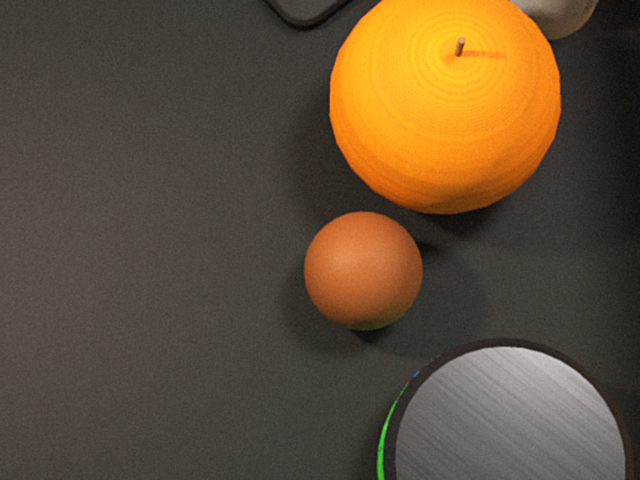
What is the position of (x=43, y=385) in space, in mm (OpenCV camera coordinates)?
(-102, 54, 406)

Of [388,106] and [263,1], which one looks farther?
[263,1]

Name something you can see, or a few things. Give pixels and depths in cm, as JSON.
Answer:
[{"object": "ball", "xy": [363, 271], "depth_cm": 37.6}]

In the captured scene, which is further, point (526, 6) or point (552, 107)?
point (526, 6)

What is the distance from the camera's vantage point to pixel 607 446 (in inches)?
14.48

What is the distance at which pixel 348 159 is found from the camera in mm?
393

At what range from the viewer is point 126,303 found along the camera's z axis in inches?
16.33

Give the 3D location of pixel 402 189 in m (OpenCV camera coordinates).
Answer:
(0.029, -0.017, 0.379)

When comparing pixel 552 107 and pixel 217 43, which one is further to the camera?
pixel 217 43

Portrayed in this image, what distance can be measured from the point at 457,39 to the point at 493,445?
0.445 feet

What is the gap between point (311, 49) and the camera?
0.444 m

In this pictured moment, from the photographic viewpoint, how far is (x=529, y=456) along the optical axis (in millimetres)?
367

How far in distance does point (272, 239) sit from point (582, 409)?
0.132 m

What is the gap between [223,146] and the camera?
0.433 m

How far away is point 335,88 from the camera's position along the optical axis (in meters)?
0.386

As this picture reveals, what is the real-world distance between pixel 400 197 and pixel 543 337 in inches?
3.19

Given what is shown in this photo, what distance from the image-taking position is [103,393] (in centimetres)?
40.6
